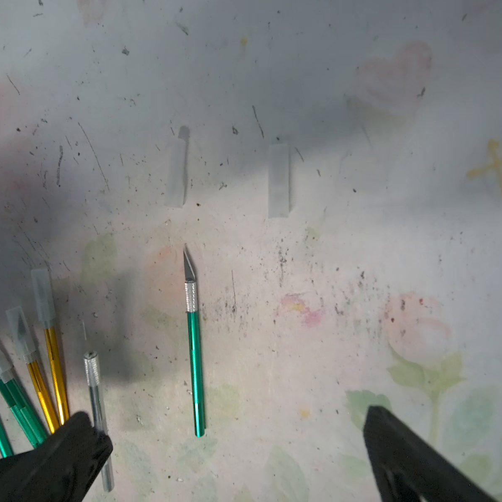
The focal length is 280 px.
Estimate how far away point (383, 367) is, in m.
0.182
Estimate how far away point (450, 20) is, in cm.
14.3
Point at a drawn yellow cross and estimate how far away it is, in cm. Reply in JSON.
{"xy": [498, 162], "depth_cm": 14.8}
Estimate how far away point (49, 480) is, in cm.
7.2
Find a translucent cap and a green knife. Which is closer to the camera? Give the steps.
Translucent cap: at (41, 279), depth ≈ 24.1 cm
Green knife: at (191, 302), depth ≈ 20.5 cm
Depths: 20.5 < 24.1
Answer: green knife
